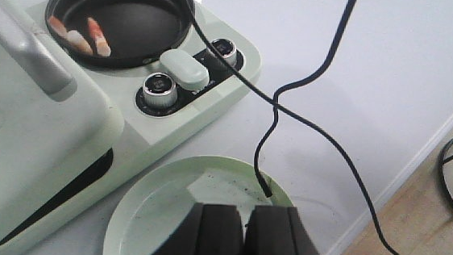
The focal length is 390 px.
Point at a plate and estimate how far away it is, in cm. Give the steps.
Location: (159, 202)
Opposite edges: (105, 238), (253, 174)
Apparent span = sqrt((253 - 105)^2 + (238 - 174)^2) = 161 px
Actual span ≈ 15.8 cm
Depth = focal length * actual span / apparent span = 390 * 15.8 / 161 = 38.3 cm
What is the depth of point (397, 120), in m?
0.49
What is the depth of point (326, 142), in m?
0.47
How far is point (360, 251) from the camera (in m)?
1.19
